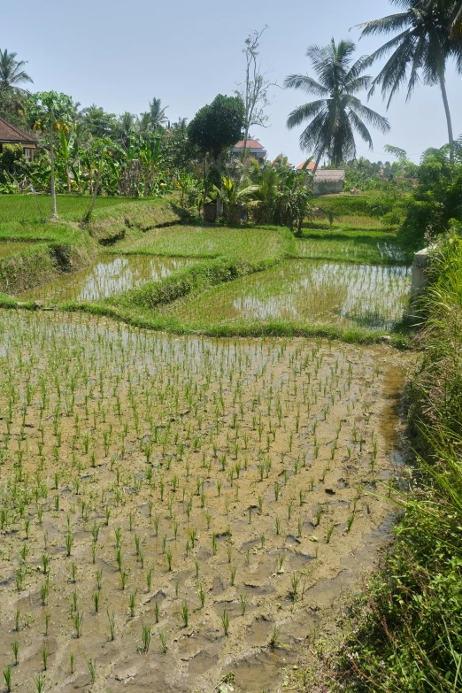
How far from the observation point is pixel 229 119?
1986 centimetres

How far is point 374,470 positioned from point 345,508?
59 centimetres

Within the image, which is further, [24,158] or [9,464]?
[24,158]

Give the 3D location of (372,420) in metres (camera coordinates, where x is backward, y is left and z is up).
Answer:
(-5.12, -1.17, -0.62)

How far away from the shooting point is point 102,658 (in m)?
2.54

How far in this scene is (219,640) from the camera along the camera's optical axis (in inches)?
105

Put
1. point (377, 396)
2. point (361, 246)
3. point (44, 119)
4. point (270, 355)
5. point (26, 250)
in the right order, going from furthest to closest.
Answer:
point (361, 246) → point (44, 119) → point (26, 250) → point (270, 355) → point (377, 396)

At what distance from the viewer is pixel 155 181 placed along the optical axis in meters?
25.9

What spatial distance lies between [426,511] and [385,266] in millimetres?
11456

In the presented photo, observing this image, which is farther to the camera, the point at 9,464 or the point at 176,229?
the point at 176,229

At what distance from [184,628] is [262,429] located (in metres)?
2.21

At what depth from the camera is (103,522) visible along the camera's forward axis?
3.50m

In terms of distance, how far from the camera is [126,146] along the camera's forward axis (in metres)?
28.2

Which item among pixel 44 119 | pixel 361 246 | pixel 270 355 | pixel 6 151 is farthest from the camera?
pixel 6 151

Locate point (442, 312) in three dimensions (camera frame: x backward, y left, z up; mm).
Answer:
(-5523, -1892, 301)

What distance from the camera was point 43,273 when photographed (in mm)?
10383

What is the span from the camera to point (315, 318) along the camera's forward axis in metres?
8.62

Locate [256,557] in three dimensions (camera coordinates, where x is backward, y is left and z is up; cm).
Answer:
(-324, -13, -111)

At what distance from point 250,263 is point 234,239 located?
153 inches

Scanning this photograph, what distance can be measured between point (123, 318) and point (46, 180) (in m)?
18.0

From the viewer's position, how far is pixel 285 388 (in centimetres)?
578

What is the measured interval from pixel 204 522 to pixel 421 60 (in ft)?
66.3

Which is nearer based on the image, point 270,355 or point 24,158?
point 270,355
